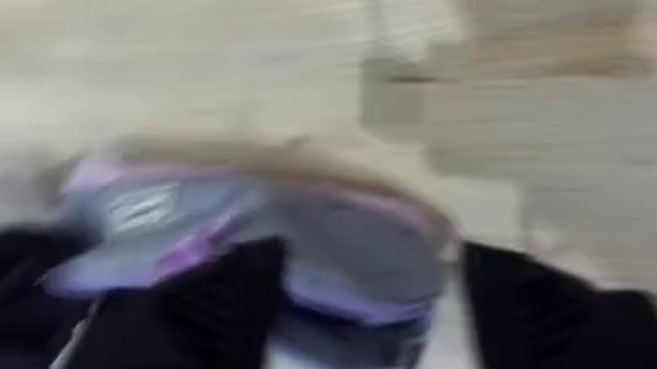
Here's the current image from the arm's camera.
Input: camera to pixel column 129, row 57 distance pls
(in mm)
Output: Close to 370 mm.
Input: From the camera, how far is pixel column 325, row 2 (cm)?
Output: 32.5 cm, roughly.
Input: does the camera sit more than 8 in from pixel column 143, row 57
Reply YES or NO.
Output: YES.
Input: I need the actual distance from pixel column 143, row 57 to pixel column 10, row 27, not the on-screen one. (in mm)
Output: About 86 mm apart.
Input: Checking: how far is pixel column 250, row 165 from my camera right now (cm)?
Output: Looks like 37.5 cm.
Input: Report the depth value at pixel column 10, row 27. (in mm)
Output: Close to 384 mm.
